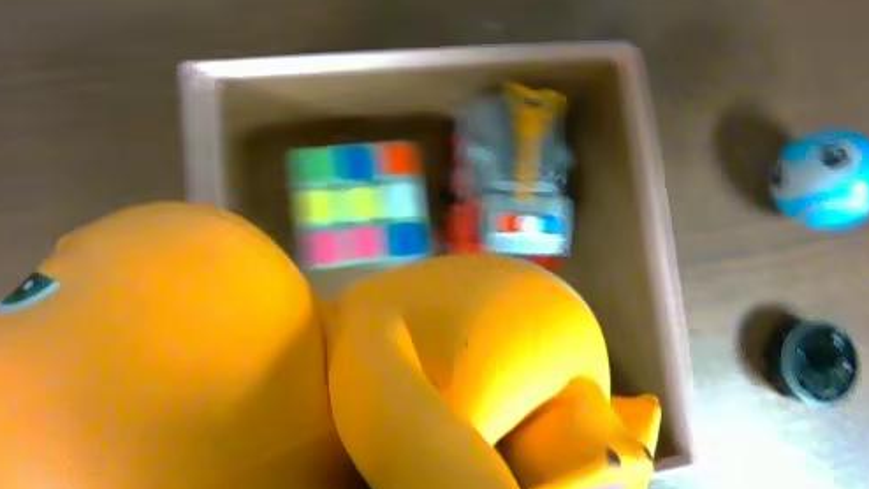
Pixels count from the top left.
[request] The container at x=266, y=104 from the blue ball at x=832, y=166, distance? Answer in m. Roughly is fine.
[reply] 0.31 metres
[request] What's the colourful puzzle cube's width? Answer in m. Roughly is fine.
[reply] 0.06 metres
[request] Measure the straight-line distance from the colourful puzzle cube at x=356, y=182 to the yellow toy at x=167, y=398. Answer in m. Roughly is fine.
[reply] 0.18 metres
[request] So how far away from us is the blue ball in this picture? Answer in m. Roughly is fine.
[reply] 0.32 metres
